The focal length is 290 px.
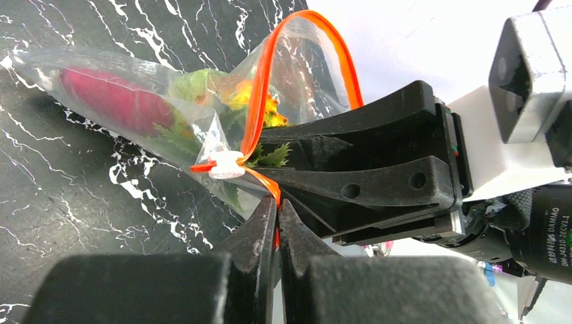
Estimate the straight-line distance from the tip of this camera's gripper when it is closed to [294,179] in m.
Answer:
0.02

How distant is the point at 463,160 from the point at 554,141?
0.04m

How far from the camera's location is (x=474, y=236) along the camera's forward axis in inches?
7.44

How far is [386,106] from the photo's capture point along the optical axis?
162mm

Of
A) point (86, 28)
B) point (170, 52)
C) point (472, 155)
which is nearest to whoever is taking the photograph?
point (472, 155)

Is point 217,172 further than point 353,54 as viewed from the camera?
No

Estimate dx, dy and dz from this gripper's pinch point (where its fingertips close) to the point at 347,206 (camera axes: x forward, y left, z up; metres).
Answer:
(0.026, -0.042, -0.006)

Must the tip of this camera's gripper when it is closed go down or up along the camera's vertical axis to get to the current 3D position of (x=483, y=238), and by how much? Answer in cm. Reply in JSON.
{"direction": "down", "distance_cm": 2.9}

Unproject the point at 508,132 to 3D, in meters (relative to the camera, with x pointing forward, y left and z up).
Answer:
(0.123, -0.098, 0.014)

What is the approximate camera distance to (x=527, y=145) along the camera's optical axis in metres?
0.12

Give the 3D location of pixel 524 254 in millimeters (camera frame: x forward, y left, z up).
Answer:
(167, -142, -52)

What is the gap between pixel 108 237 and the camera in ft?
1.04

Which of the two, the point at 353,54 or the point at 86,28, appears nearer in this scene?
the point at 86,28

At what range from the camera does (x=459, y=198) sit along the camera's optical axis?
0.13 m

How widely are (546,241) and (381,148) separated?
100 millimetres

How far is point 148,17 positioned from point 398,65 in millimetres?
526

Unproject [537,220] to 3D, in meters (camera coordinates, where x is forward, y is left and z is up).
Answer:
(0.160, -0.143, -0.031)

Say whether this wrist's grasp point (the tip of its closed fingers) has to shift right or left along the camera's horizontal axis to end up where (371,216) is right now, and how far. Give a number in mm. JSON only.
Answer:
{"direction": "right", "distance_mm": 51}

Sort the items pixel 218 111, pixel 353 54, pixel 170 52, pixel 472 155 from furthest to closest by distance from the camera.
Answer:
pixel 353 54 > pixel 170 52 > pixel 218 111 > pixel 472 155

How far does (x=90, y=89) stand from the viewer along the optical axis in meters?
0.23

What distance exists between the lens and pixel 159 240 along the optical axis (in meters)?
0.36

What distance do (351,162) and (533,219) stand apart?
105 mm

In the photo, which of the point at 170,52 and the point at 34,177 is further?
the point at 170,52

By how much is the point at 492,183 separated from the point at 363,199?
0.193ft

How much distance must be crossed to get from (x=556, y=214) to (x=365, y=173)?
0.11 metres

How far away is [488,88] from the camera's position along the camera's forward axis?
0.477ft

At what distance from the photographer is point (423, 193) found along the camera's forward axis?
127mm
